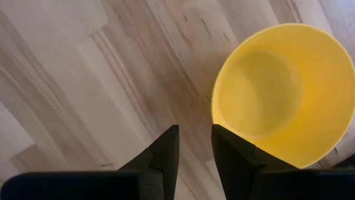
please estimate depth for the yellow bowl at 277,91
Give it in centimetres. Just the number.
19.3
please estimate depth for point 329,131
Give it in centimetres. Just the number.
16.1
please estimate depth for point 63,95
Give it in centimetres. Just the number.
17.7
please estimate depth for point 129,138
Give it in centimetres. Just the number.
19.0
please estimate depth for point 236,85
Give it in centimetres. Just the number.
18.8
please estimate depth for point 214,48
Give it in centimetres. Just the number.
18.1
